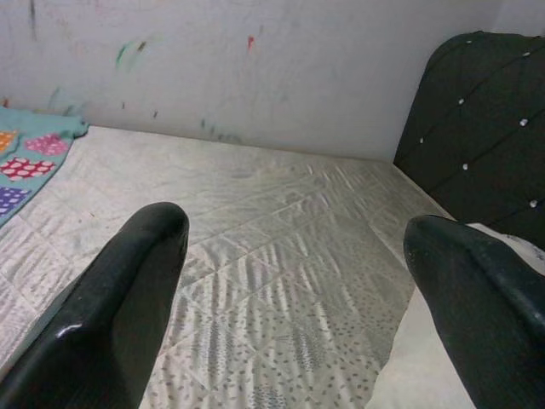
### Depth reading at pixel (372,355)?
56.6 cm

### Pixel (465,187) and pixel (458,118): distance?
23.3 cm

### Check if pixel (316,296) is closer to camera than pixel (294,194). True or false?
True

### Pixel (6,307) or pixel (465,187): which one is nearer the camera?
Pixel (6,307)

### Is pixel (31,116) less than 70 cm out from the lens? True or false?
False

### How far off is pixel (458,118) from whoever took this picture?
110.4 cm

